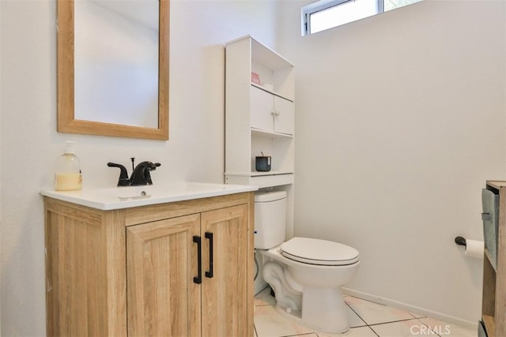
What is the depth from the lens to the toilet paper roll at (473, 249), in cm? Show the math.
Edge pixels: (474, 240), (474, 257)
True size parallel to the image plane ~ 9.9 cm
Apparent size = 257 - 240 = 17 px
Focal length ~ 260 px
Depth = focal length * true size / apparent size = 260 * 9.9 / 17 = 151.4 cm
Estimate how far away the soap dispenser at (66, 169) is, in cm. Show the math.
Edge pixels: (68, 141), (68, 191)
True size parallel to the image plane ~ 18.1 cm
Apparent size = 191 - 141 = 50 px
Depth = focal length * true size / apparent size = 260 * 18.1 / 50 = 94.1 cm
